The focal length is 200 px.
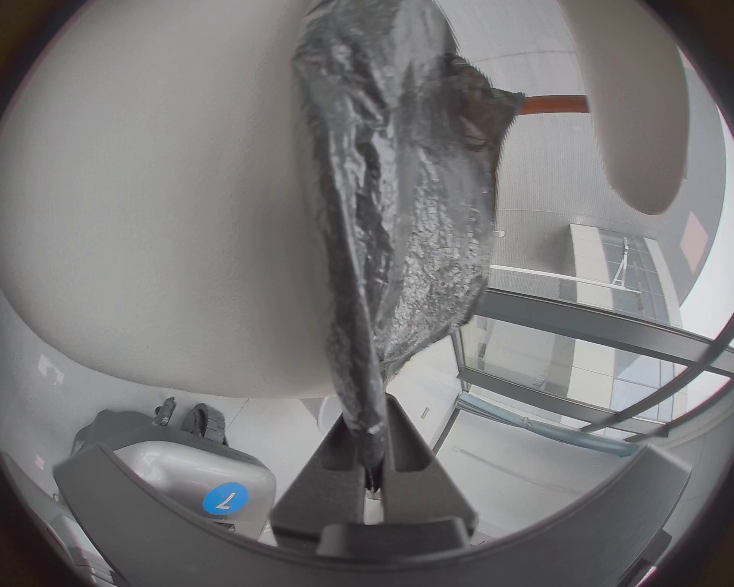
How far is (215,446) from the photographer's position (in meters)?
0.277

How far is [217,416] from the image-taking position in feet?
1.216

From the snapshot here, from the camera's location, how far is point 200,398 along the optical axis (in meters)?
0.369
